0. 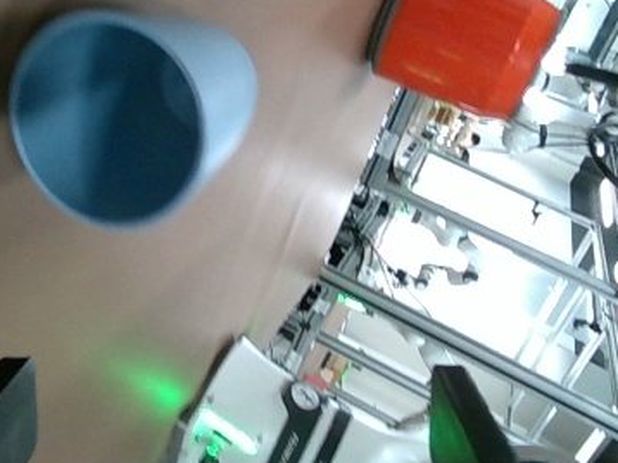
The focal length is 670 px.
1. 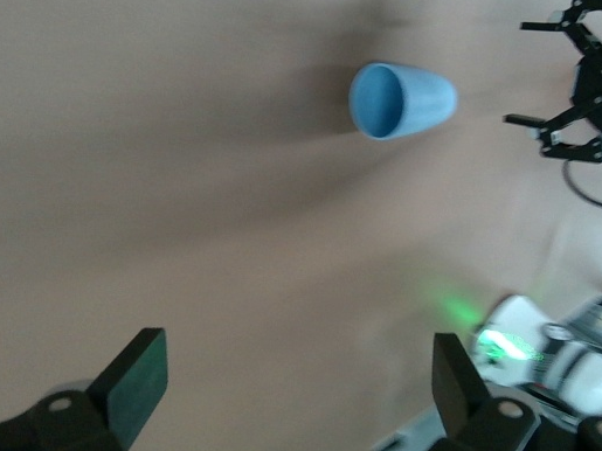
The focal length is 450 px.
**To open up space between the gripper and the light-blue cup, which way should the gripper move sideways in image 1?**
left

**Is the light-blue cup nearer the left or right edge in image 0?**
left

